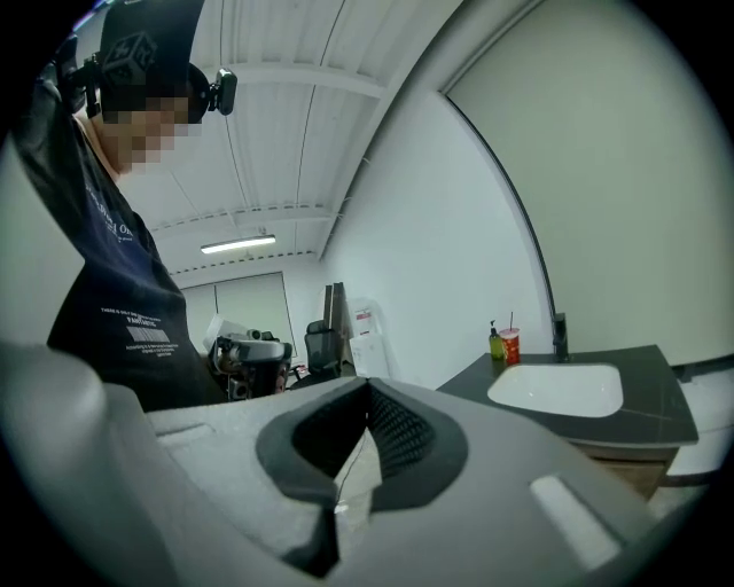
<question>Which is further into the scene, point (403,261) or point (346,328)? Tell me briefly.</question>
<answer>Point (346,328) is further away.</answer>
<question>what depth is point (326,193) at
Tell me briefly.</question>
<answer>The camera is 2.2 meters from point (326,193).</answer>
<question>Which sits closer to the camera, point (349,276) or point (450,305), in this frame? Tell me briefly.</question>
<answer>Point (450,305), I think.</answer>
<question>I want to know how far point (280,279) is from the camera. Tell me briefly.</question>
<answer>It's about 3.9 meters away.</answer>
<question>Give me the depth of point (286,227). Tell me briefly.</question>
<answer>2.8 meters.</answer>
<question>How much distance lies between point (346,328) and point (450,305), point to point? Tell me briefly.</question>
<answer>Around 2.2 meters.</answer>
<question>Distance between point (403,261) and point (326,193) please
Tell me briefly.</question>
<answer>About 1.6 meters.</answer>
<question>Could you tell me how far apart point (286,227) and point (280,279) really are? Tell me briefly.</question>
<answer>Looks like 1.6 meters.</answer>
